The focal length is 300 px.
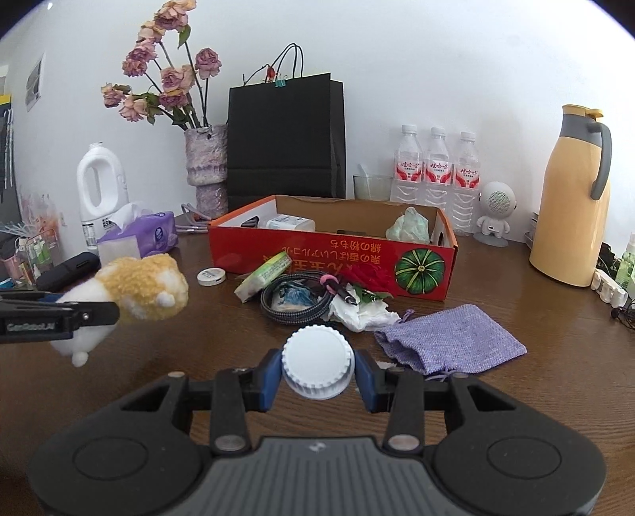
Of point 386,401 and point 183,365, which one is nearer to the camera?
point 386,401

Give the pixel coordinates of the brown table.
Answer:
[518,393]

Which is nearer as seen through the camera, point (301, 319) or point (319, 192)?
point (301, 319)

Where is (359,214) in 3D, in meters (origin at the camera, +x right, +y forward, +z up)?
(0.076, 0.533, 0.132)

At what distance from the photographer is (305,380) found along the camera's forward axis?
0.123 metres

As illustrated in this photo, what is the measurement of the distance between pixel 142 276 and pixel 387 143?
1.874 feet

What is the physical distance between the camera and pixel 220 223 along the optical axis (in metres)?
0.410

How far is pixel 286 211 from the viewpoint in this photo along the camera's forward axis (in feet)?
1.893

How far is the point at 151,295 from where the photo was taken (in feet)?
0.631

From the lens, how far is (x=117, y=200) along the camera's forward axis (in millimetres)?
484

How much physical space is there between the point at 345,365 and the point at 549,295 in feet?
1.296

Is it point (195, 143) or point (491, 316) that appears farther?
point (195, 143)

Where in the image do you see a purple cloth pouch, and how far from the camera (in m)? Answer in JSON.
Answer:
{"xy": [453, 337], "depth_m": 0.256}

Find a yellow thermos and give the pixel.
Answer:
[572, 198]

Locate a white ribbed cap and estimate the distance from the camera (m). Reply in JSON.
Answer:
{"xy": [318, 359], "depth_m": 0.129}

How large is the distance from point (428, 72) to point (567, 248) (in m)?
0.450

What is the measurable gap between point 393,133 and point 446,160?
0.132m

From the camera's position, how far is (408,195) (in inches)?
22.48

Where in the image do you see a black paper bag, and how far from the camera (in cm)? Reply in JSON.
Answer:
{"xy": [284, 139], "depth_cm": 54.8}

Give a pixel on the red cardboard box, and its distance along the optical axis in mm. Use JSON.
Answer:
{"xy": [318, 254], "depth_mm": 349}

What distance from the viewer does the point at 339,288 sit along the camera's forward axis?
0.296 metres

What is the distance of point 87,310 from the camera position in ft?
0.490

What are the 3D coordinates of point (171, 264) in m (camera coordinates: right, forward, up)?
(-0.116, 0.213, 0.017)
